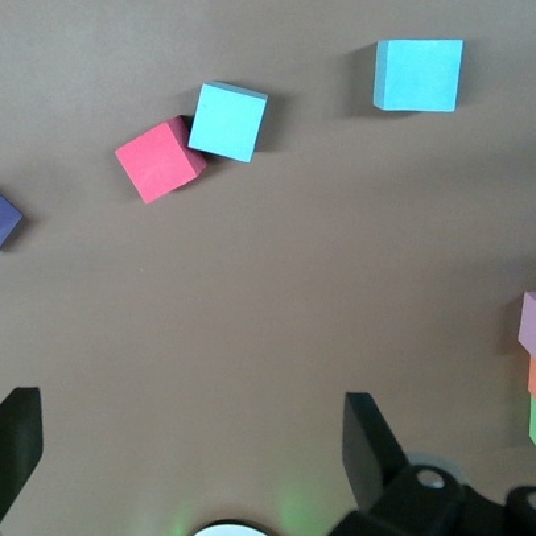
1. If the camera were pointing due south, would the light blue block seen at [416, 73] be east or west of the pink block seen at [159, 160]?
west
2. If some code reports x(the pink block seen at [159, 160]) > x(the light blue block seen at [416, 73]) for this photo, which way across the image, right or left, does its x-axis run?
left
